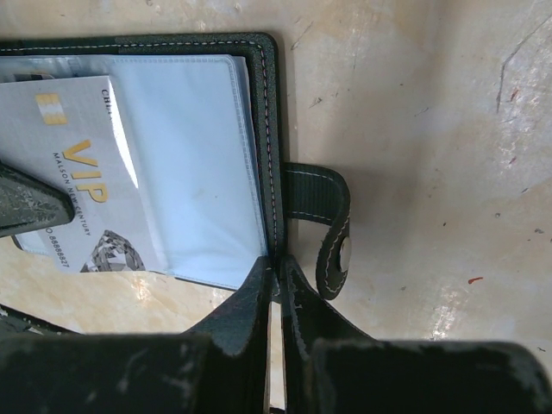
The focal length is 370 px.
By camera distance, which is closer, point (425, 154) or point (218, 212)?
point (425, 154)

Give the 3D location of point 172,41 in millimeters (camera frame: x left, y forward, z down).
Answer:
(33, 121, -53)

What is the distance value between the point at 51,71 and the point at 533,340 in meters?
0.199

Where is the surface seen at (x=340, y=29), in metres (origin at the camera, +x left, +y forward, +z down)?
(-0.018, 0.104, -0.049)

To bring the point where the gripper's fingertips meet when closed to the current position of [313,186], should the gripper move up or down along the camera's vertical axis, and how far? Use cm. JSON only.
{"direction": "up", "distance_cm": 2.8}

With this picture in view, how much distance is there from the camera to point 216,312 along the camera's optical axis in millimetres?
88

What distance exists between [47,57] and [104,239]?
7.5cm

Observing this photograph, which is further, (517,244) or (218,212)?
(218,212)

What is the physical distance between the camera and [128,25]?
12.6 cm

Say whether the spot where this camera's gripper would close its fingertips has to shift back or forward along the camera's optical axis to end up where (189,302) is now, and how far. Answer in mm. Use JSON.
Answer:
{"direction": "forward", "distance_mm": 38}

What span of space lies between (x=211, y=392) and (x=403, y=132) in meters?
0.095

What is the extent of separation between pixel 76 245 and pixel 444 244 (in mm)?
154

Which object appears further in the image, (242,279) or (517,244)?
(242,279)

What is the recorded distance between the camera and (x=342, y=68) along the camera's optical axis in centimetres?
10.8

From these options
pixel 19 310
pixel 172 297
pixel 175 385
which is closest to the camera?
pixel 175 385

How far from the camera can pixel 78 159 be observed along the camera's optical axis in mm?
146

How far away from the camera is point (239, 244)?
0.477 ft

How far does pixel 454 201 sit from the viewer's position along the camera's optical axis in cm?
11.5

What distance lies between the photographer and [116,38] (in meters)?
0.129

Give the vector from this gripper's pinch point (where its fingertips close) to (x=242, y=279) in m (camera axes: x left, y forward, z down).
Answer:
(0.015, 0.007, 0.008)

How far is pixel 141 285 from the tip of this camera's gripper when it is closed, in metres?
0.086

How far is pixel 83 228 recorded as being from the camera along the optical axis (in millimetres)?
164

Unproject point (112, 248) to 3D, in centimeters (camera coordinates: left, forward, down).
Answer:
(7.3, 16.8, 1.9)

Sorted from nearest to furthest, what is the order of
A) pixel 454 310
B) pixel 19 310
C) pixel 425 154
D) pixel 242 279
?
pixel 425 154, pixel 454 310, pixel 242 279, pixel 19 310

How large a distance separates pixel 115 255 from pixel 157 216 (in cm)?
3.5

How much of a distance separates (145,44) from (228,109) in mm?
37

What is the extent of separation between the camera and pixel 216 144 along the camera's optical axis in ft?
0.411
